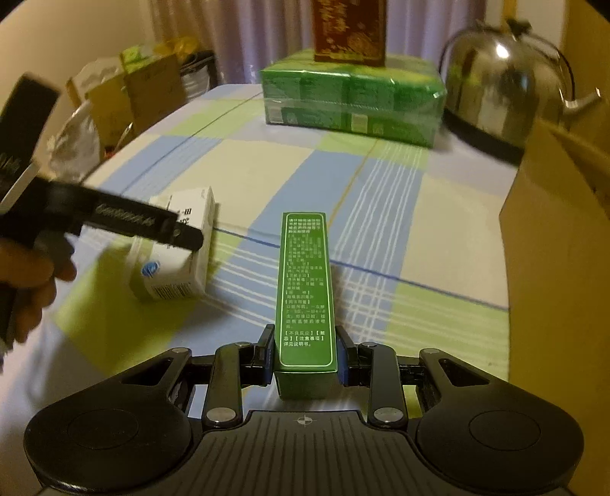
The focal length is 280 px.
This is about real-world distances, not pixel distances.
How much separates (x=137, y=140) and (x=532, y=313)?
607 mm

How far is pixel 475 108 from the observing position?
0.333 metres

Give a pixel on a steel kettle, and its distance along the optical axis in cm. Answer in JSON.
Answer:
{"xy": [500, 88], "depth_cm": 28.8}

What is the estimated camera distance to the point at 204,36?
1.119 meters

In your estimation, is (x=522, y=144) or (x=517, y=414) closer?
(x=517, y=414)

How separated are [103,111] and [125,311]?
1.098m

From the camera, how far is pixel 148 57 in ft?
2.958

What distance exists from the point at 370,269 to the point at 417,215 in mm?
88

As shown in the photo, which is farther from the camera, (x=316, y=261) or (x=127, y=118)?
(x=127, y=118)

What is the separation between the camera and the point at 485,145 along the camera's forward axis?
1.128 ft

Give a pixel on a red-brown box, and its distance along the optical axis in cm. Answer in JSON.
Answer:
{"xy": [349, 30], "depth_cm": 30.1}

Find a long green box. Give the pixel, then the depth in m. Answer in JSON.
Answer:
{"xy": [307, 282], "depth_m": 0.136}

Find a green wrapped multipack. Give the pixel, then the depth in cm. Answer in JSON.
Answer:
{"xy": [351, 102], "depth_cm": 34.1}

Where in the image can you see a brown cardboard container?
(556, 248)

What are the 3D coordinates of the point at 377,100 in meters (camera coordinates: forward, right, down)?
(0.325, 0.097, -0.216)

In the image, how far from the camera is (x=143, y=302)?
21.4cm

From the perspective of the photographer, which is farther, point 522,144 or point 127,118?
point 127,118

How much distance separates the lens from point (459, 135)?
37.7 centimetres

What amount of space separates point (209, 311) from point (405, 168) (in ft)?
0.897

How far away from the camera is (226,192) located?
0.303m

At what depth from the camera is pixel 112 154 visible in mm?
859

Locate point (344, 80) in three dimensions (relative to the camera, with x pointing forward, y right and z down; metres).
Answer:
(0.320, 0.054, -0.243)
